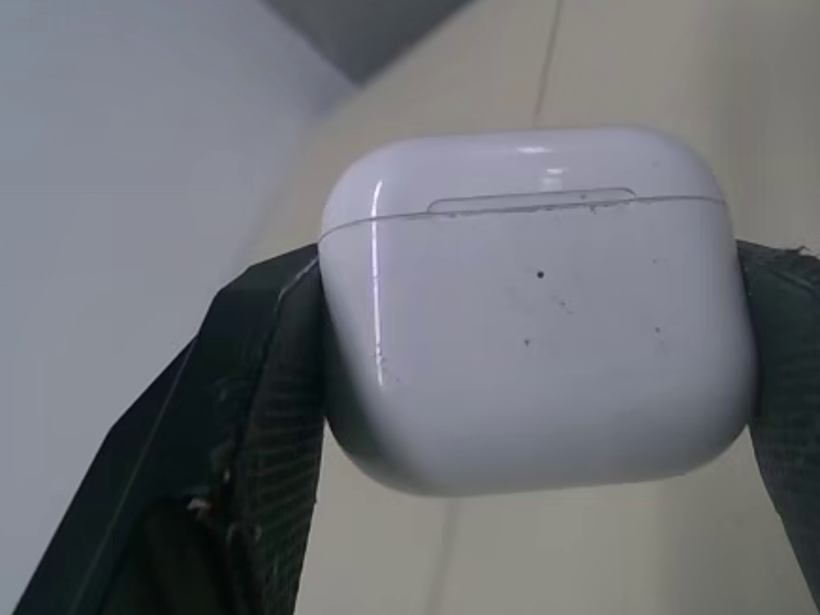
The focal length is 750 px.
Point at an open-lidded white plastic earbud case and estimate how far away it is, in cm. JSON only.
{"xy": [536, 288], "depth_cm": 8.2}
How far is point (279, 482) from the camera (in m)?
0.07
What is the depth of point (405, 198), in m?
0.09
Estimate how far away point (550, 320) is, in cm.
8.1
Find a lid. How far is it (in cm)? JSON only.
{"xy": [529, 168], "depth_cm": 8.8}
